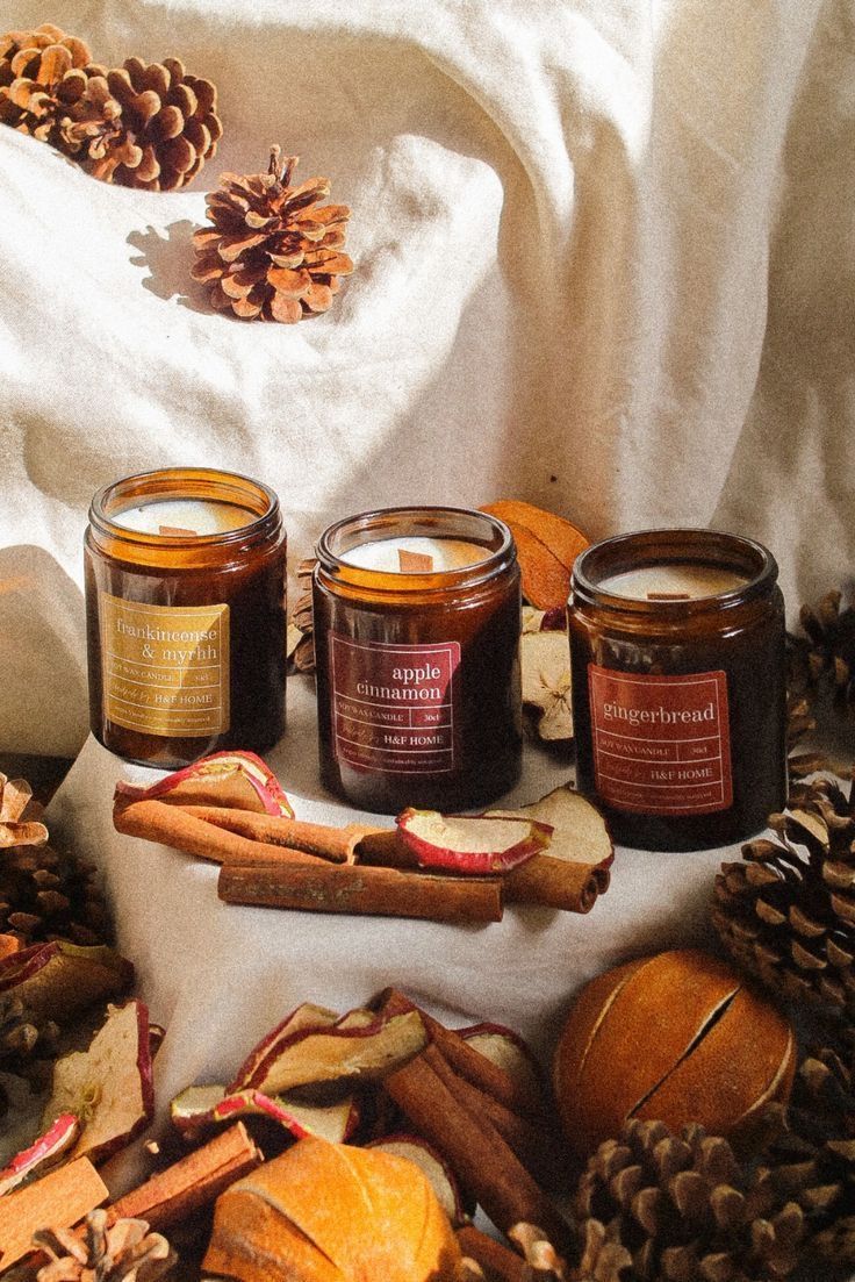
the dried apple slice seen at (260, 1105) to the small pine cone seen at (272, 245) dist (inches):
15
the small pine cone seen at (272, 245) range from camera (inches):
39
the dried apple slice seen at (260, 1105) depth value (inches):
31
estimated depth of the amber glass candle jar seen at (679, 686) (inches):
32
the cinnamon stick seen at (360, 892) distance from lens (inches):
33
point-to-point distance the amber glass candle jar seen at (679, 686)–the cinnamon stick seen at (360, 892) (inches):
5
